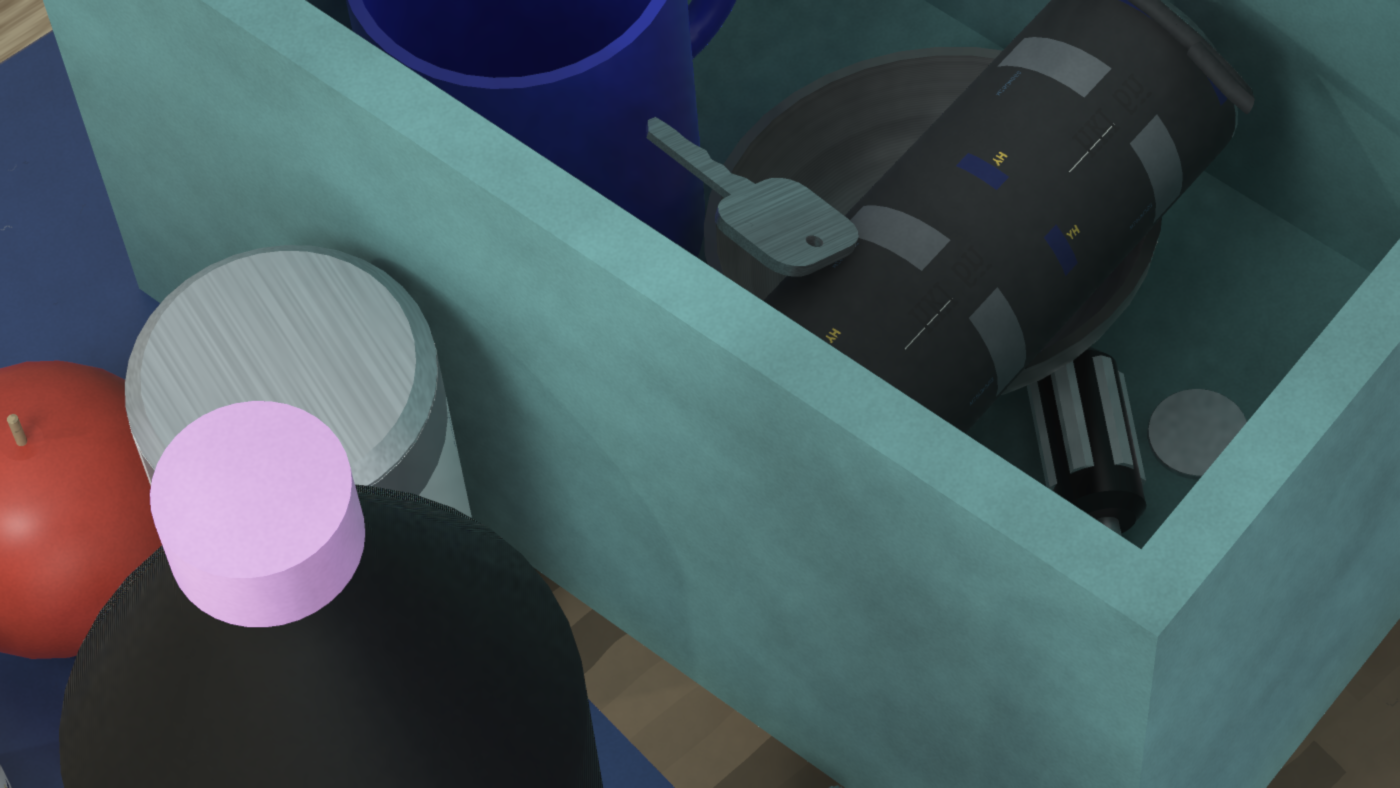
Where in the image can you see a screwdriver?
[1090,439]

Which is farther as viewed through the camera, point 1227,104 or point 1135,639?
point 1227,104

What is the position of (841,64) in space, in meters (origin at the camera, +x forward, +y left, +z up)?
(0.969, -0.036, 0.084)

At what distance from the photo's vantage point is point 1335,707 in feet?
2.868

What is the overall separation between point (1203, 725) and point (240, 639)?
0.267 meters

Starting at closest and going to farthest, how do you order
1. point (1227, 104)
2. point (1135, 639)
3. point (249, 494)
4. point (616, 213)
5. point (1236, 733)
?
point (249, 494) → point (1135, 639) → point (616, 213) → point (1236, 733) → point (1227, 104)

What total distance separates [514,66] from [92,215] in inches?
4.49

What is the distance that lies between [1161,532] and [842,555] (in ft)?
0.277

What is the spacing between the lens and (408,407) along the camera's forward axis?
786 mm

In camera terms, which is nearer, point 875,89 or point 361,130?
point 361,130

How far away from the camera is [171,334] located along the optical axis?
0.797m

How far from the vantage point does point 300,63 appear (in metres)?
0.772

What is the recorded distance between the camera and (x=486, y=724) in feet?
1.973

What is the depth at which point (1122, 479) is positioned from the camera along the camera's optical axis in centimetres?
88.0

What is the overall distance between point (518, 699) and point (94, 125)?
12.42 inches

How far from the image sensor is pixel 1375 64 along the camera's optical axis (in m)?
0.863

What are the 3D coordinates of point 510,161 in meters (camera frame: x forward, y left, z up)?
(0.757, 0.038, 0.047)

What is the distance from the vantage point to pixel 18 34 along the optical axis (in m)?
1.758

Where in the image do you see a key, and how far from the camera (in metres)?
[765,211], 0.828 metres
